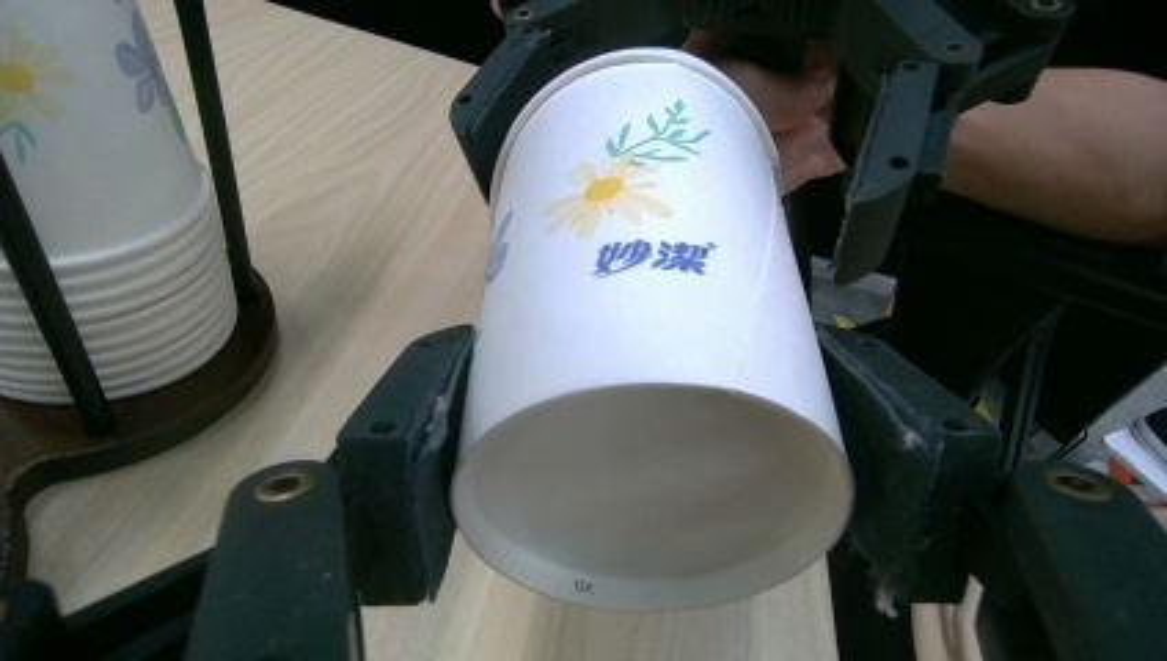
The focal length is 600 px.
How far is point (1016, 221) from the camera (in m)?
0.340
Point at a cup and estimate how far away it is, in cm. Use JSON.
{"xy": [653, 488], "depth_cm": 7.1}
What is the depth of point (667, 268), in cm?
6.9
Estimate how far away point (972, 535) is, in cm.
6.5
